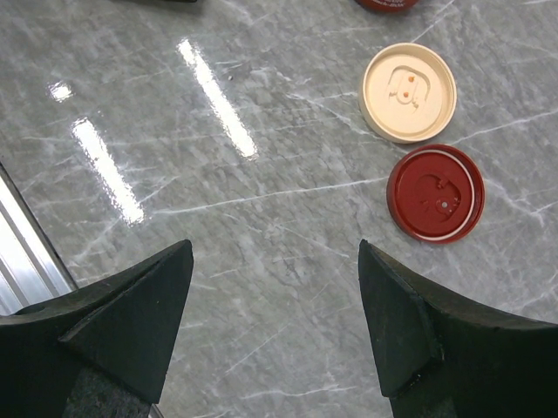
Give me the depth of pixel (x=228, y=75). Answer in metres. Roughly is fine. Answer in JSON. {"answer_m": 0.39}
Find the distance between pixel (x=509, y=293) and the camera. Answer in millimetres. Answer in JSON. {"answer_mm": 428}
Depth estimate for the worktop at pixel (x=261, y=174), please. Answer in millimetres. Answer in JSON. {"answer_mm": 390}
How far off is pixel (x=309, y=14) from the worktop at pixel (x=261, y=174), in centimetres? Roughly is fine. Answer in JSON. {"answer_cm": 20}
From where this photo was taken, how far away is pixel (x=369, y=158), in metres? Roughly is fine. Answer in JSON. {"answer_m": 0.41}
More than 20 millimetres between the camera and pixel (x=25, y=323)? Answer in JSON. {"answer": true}
